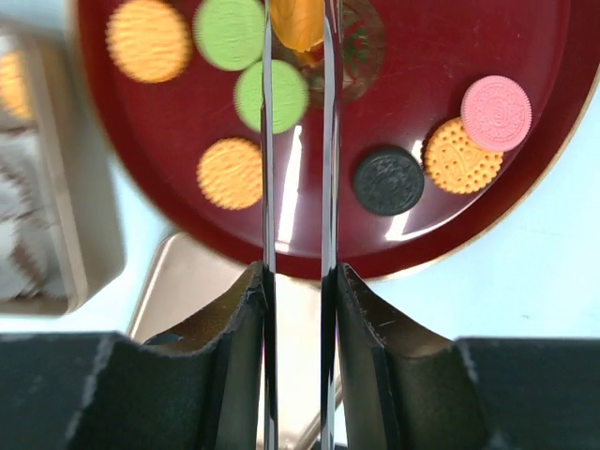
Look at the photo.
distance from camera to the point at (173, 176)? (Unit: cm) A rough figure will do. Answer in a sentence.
From the lens, the point at (173, 176) is about 26 cm away.
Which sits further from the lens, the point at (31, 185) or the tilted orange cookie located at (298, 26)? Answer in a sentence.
Comparing the tilted orange cookie located at (298, 26) with the point at (31, 185), the object at greater depth is the point at (31, 185).
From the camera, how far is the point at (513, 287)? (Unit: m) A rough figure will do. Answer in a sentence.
From the lens, the point at (513, 287) is about 0.27 m away.
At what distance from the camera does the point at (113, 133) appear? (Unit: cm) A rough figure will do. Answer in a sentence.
The point at (113, 133) appears at a camera distance of 24 cm.
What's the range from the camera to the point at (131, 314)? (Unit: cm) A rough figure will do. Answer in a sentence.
The point at (131, 314) has a depth from the camera of 31 cm.
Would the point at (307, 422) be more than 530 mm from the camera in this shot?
No
